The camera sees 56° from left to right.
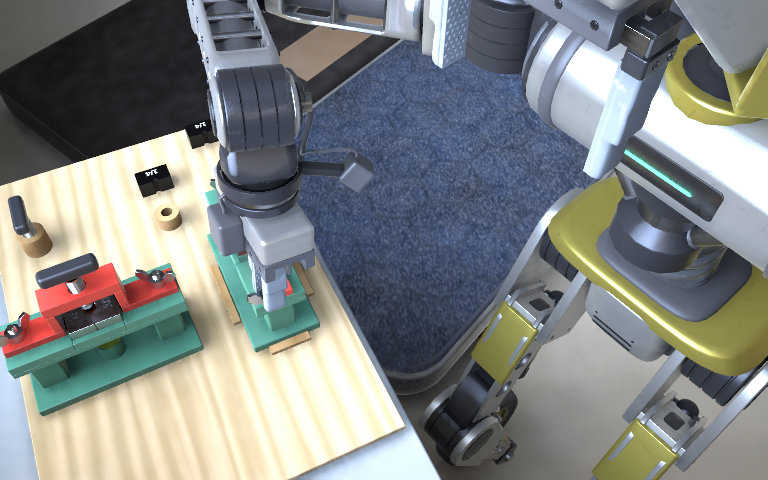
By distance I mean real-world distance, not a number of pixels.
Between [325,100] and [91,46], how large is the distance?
2.632 feet

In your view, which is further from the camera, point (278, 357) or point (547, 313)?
point (547, 313)

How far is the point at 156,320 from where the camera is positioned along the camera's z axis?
75.3cm

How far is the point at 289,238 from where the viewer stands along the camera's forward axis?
1.894ft

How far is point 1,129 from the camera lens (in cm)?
224.6

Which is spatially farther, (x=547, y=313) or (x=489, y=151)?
(x=489, y=151)

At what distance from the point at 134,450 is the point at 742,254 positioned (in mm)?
607

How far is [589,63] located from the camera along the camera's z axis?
1.986ft

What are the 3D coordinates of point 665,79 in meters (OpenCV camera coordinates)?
(0.226, -0.129, 0.573)

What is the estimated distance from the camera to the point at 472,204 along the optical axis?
6.146 feet

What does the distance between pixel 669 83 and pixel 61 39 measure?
2.22 metres

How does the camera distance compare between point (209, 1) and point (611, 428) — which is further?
point (611, 428)

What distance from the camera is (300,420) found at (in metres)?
0.76

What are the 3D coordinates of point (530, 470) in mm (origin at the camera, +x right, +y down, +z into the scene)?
(327, 514, 1594)

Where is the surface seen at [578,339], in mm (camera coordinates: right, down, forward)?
(489, 250, 1799)

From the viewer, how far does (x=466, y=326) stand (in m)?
1.65

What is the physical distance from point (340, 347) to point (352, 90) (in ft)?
4.75

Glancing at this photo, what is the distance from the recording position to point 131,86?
2164 millimetres

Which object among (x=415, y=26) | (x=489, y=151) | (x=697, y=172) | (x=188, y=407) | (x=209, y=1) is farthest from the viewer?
(x=489, y=151)

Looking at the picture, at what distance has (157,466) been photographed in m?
0.73

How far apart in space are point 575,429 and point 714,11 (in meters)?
1.35

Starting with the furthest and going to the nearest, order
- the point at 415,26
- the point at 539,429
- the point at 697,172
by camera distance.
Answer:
the point at 539,429
the point at 415,26
the point at 697,172

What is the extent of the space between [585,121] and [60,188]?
69.9cm
